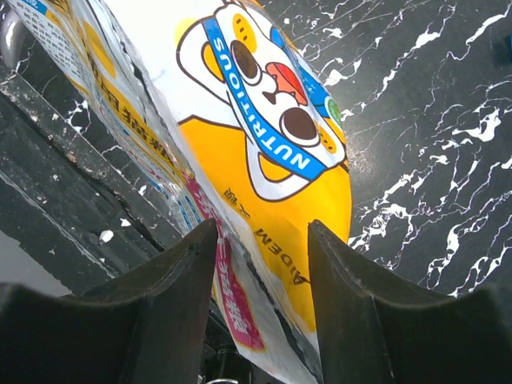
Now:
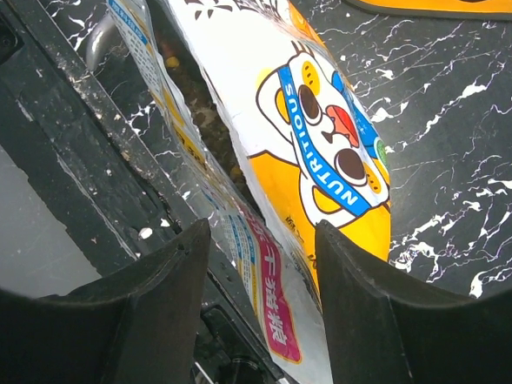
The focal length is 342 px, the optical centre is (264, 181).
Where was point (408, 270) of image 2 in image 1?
[383, 234]
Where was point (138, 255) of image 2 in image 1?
[103, 260]
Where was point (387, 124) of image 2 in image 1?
[342, 87]
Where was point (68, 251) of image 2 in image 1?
[26, 267]
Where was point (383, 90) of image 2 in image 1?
[334, 50]
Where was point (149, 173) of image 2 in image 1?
[100, 173]
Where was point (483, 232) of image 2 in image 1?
[453, 184]
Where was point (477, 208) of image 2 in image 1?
[445, 161]
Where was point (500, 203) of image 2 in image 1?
[466, 153]
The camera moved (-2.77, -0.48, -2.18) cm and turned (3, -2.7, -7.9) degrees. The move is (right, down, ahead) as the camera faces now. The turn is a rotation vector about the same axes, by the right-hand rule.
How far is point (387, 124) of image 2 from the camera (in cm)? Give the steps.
In image 1: (342, 87)
Lens distortion: small
Without the rotation = (342, 87) rotated by (-3, 2.7, 7.9) degrees = (369, 118)
Shift in x = 369 − 387 = -18 px
Pixels from centre = 369 − 264 = 105 px
Depth = (focal length × move right − pixels from centre × move ahead) / shift = (342 × (-2.77) − 105 × (-2.18)) / (-18) = (-947.34 − (-228.9)) / (-18) = -718.44 / (-18) = 39.9 cm
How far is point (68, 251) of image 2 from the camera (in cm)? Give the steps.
In image 1: (26, 267)
Lens distortion: small
Without the rotation = (26, 267) rotated by (-3, 2.7, 7.9) degrees = (36, 251)
Shift in x = 36 − 68 = -32 px
Pixels from centre = 36 − 264 = -228 px
Depth = (focal length × move right − pixels from centre × move ahead) / shift = (342 × (-2.77) − (-228) × (-2.18)) / (-32) = (-947.34 − 497.04) / (-32) = -1444.38 / (-32) = 45.1 cm
